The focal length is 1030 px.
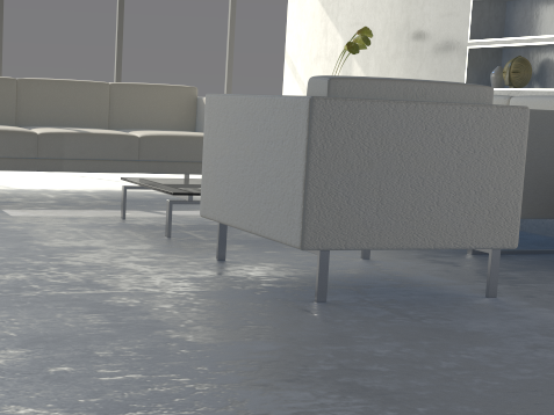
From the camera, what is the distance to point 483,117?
317 centimetres

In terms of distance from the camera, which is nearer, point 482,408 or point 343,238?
point 482,408

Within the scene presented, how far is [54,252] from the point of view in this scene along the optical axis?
365 cm

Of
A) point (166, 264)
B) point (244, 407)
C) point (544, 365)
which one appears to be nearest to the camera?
point (244, 407)

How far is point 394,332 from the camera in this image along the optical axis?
2.69m

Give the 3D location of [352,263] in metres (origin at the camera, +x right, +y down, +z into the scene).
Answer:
(0.27, 0.21, 3.82)

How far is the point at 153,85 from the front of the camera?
6259mm

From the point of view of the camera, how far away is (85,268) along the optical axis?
3.35m

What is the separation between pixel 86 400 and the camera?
1894 millimetres

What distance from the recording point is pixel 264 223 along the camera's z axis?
125 inches

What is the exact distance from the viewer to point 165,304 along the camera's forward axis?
2845mm

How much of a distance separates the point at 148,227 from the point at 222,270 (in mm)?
1108

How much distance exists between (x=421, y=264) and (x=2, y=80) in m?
3.03

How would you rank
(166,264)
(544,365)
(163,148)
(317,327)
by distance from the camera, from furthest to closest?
(163,148) → (166,264) → (317,327) → (544,365)

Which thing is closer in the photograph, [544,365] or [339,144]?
[544,365]

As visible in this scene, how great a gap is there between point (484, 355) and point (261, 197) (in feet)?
3.14

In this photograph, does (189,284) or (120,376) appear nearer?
(120,376)

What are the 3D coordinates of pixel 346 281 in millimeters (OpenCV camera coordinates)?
(225, 243, 3429)

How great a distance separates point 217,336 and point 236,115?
108 centimetres

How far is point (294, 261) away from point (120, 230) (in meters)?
0.94

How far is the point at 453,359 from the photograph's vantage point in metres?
2.43

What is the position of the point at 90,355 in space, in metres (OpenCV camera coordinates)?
(-0.41, 0.33, 2.23)

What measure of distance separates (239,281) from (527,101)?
2.12 metres
